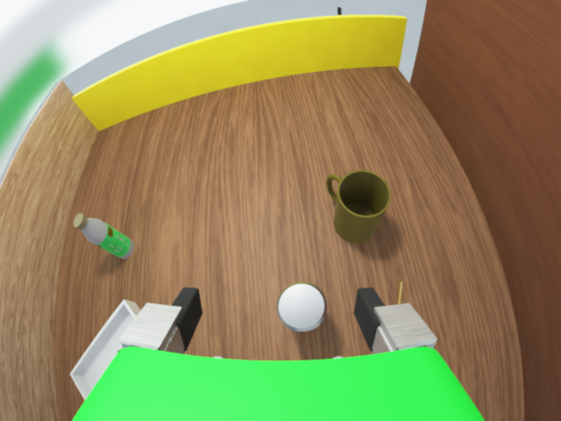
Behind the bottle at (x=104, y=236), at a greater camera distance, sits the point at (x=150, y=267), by 6.4 cm.
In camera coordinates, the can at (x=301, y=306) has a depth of 30.6 cm.
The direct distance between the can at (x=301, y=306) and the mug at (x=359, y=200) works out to 25.3 cm.
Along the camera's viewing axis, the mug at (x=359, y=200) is 47.4 cm out.
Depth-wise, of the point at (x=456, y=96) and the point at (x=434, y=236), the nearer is the point at (x=434, y=236).
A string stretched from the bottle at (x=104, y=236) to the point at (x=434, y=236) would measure 65.7 cm.
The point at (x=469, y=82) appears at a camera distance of 46.4 cm.
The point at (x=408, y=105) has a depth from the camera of 60.3 cm.
